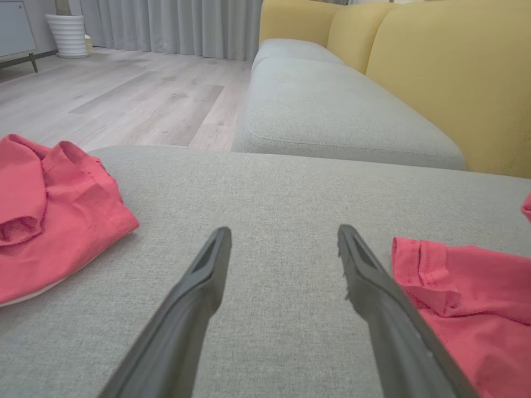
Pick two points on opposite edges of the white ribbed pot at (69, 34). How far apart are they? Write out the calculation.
Physical size: about 28.3 cm
Endpoints: (53, 37), (84, 33)
Size in the image = sqrt((84 - 53)^2 + (37 - 33)^2) = 31 px
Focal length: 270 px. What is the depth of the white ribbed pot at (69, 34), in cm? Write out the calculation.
Distance = focal length * physical size / size in the image = 270 * 28.3 / 31 = 246.5 cm
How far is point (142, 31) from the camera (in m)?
3.13
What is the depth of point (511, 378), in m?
0.15
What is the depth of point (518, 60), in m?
0.56
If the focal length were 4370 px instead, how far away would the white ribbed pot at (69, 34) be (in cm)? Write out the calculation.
Distance = focal length * physical size / size in the image = 4370 * 28.3 / 31 = 3989.4 cm
